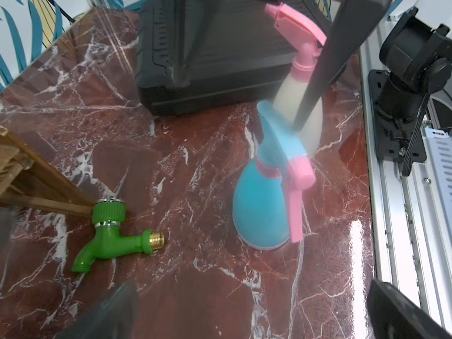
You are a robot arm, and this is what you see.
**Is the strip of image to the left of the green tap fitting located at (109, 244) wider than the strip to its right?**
No.

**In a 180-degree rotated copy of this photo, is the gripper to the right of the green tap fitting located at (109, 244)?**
No.

